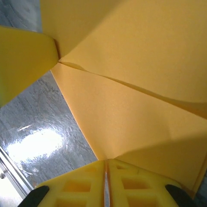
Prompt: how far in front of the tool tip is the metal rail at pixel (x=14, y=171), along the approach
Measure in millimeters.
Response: 116

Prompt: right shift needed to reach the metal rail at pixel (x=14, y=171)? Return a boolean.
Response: false

